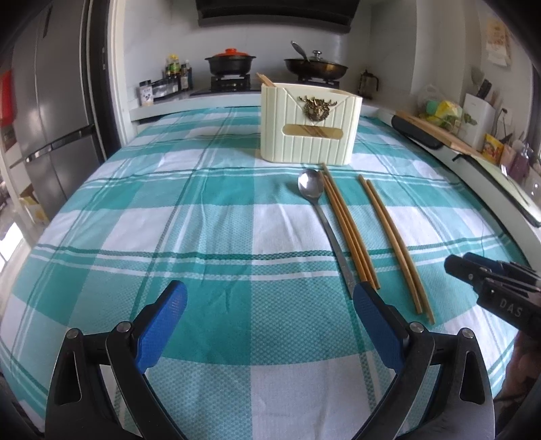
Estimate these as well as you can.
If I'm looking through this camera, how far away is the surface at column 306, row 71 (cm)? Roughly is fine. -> about 76 cm
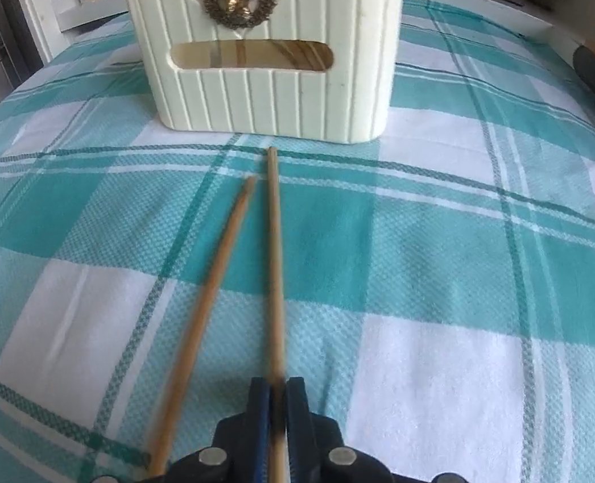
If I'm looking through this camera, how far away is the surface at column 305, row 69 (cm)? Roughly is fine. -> about 18 cm
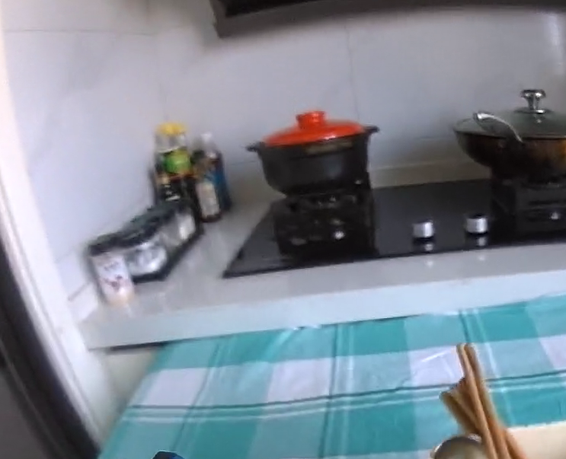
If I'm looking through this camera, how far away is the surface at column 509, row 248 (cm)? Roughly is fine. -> about 66 cm
